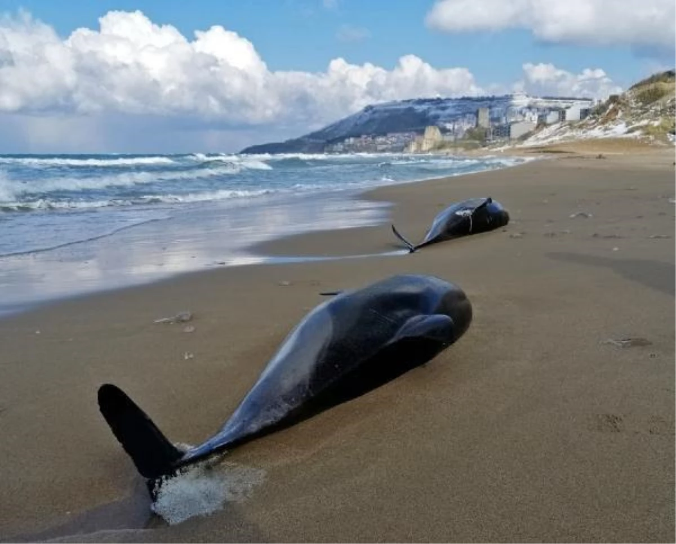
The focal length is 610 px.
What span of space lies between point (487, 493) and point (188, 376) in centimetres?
165

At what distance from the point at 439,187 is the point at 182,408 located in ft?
46.8

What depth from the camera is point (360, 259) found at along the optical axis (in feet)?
19.8

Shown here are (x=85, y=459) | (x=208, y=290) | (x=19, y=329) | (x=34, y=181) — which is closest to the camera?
(x=85, y=459)

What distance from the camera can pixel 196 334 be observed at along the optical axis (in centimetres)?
363

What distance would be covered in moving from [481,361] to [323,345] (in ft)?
2.70

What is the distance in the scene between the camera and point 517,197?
1185 cm

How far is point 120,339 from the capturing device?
3627 millimetres

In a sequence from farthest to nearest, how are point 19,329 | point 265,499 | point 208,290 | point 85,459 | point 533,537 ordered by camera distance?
point 208,290 → point 19,329 → point 85,459 → point 265,499 → point 533,537

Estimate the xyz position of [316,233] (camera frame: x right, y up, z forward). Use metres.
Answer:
(-0.30, 0.53, 8.62)

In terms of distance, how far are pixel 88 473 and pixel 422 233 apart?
20.7 ft

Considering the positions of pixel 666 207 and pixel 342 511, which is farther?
pixel 666 207

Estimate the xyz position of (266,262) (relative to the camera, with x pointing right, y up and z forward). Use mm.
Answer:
(-753, 104, 6480)

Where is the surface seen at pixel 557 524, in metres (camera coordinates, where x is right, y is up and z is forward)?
(0.59, -0.68, 1.66)

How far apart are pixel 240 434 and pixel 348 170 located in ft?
109

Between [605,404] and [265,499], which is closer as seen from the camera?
[265,499]

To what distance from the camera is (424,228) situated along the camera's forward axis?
8.59m

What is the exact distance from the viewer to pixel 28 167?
35156mm

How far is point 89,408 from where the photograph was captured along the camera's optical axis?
2.70 metres

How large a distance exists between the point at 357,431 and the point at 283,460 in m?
0.31

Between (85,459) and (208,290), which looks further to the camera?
(208,290)

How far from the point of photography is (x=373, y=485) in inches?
76.0

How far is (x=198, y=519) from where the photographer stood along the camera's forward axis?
1.82 metres
